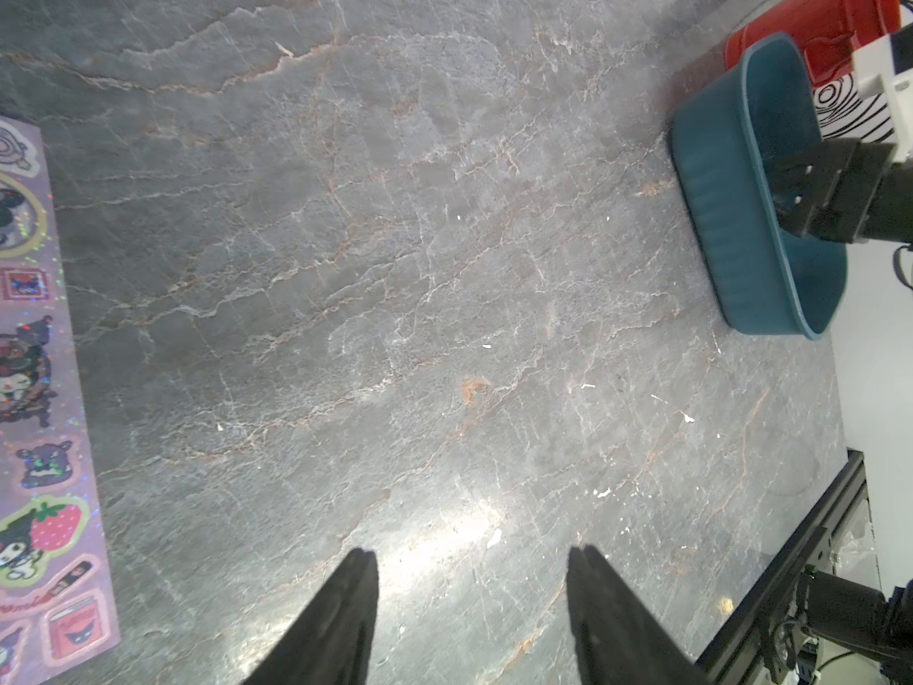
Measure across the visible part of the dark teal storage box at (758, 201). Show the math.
Actual size: about 20.9 cm
Opposite edges: (731, 70), (787, 334)
Size in the image = sqrt((787 - 731)^2 + (334 - 70)^2) = 270 px
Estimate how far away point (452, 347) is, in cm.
21.4
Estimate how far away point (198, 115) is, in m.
0.16
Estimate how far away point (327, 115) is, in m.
0.18
